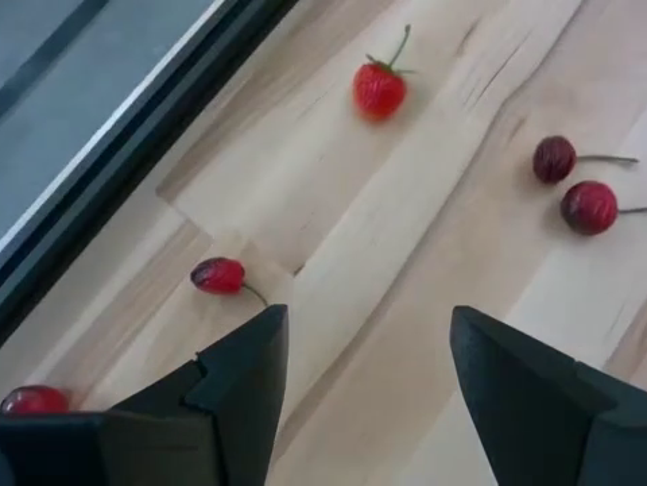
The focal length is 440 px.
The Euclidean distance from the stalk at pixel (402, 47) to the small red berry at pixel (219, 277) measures 14.7 centimeters.
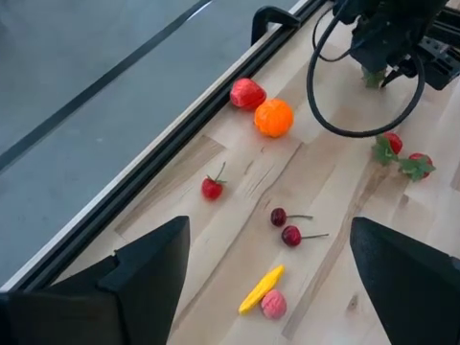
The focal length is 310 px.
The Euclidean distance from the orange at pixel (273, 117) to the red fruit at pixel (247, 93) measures 5.3 centimeters.
